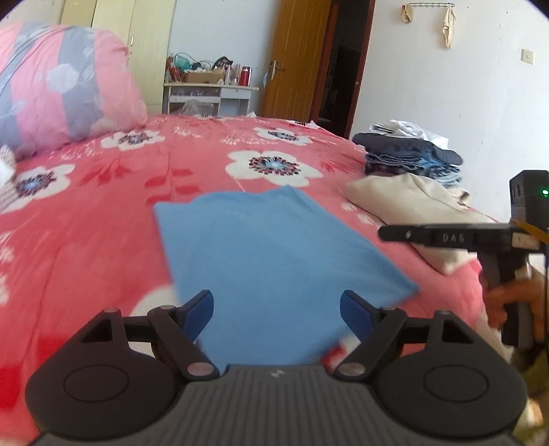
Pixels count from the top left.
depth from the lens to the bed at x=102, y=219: 318 millimetres
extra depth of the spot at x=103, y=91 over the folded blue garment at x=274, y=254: 312 millimetres
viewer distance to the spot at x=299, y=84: 2281 millimetres
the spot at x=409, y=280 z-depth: 280 millimetres
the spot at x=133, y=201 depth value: 377 millimetres
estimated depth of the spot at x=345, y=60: 2256 millimetres
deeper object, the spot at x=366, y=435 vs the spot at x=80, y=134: the spot at x=80, y=134
